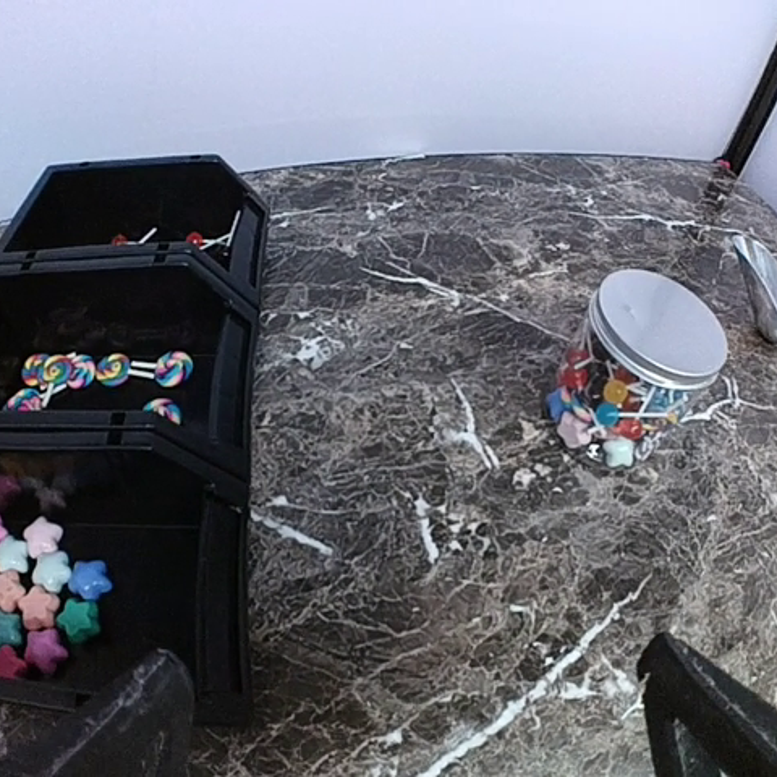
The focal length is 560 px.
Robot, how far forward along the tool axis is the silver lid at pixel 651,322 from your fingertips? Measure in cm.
21.1 centimetres.

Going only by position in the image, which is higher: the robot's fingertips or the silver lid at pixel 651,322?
The silver lid at pixel 651,322.

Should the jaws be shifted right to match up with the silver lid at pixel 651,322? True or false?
True.

